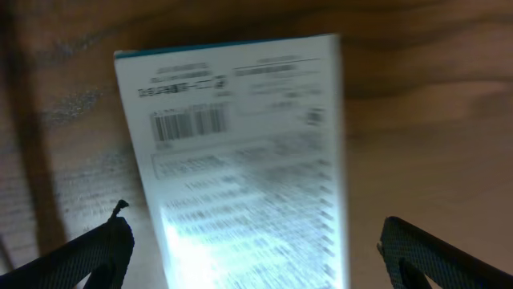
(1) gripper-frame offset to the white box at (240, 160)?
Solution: left 5 mm / up 26 mm / forward 12 mm
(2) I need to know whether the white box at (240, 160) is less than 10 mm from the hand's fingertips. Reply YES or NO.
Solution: NO
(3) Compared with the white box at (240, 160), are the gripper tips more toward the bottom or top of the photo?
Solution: bottom
